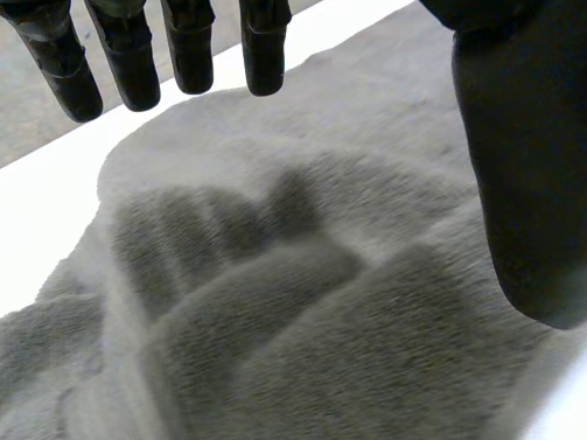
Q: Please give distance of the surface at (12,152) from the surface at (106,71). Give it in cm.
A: 18.0 centimeters
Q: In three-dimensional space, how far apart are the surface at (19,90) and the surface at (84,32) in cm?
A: 12.1 centimeters
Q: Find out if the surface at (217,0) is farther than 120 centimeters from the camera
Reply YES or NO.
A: NO
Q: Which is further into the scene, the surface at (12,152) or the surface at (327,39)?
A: the surface at (12,152)
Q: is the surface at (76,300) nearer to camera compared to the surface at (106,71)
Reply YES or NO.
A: YES
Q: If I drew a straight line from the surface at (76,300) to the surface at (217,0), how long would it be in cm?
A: 60.2 centimeters
